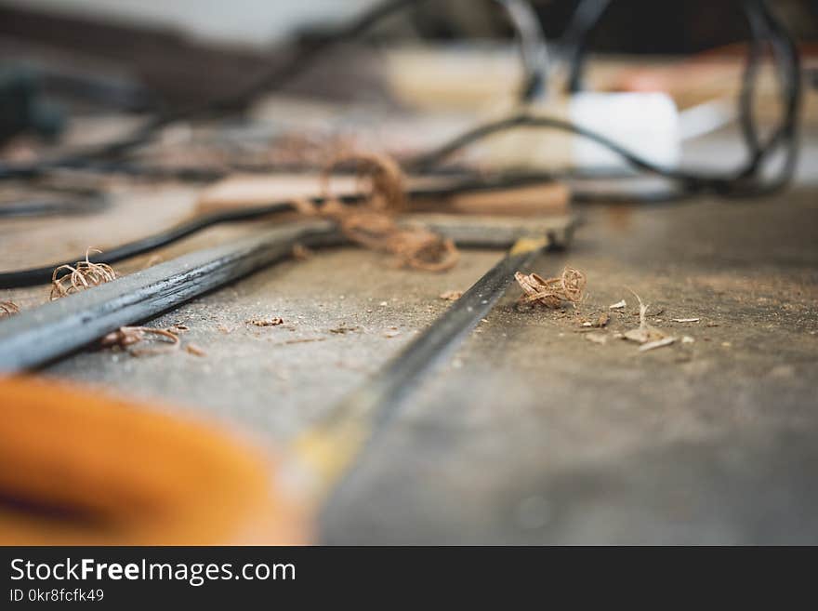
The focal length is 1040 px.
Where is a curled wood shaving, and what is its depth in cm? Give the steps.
Pixel: (384, 216)
Opposite edges: (326, 167), (449, 268)
Size in the image = sqrt((449 - 326)**2 + (268 - 167)**2) = 159 px
Physical size ~ 6.6 cm
Depth = focal length * physical size / size in the image = 1040 * 6.6 / 159 = 43.2 cm
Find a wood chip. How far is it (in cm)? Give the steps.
Pixel: (551, 288)
Opposite edges: (522, 289), (584, 286)
Size in the image = sqrt((584 - 522)**2 + (289 - 286)**2) = 62 px
Physical size ~ 2.1 cm
Depth = focal length * physical size / size in the image = 1040 * 2.1 / 62 = 35.2 cm
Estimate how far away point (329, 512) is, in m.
0.254
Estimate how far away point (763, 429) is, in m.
0.279
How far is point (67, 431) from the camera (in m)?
0.261
